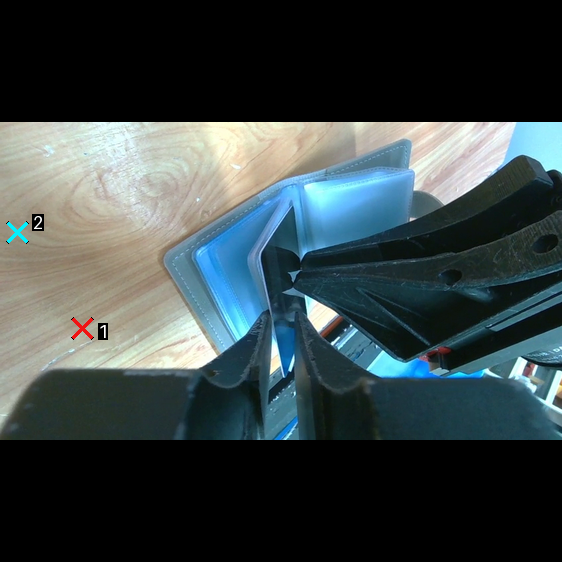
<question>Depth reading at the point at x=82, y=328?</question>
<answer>116 mm.</answer>
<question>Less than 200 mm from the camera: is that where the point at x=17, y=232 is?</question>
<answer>Yes.</answer>
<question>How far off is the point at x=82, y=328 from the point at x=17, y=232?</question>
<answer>43 mm.</answer>
